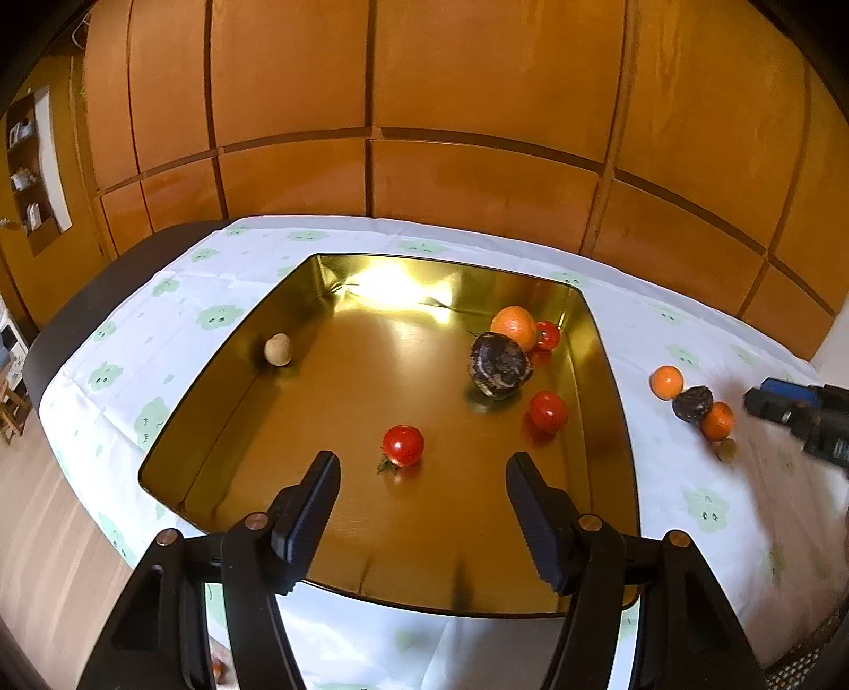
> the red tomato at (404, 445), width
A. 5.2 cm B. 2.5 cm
B. 2.5 cm
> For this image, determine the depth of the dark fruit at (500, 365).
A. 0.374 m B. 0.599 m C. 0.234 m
C. 0.234 m
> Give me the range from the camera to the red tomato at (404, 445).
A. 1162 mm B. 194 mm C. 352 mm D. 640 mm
B. 194 mm
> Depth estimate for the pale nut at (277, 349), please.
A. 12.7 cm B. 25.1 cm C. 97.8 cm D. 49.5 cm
B. 25.1 cm
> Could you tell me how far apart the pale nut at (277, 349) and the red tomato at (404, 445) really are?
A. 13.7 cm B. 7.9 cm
A. 13.7 cm
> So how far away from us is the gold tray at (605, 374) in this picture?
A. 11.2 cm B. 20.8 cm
B. 20.8 cm
